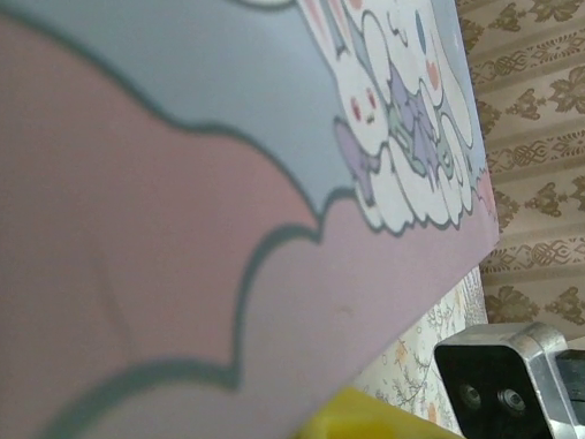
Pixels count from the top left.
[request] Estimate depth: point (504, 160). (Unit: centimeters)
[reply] roughly 64.9 cm
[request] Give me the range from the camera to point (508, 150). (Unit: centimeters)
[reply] roughly 64.9 cm
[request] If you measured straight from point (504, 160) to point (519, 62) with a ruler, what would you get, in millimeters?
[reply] roughly 146 mm
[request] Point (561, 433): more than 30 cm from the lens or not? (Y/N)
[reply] N
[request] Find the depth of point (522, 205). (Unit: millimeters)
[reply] roughly 628 mm
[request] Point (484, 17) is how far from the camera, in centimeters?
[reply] roughly 70.0 cm
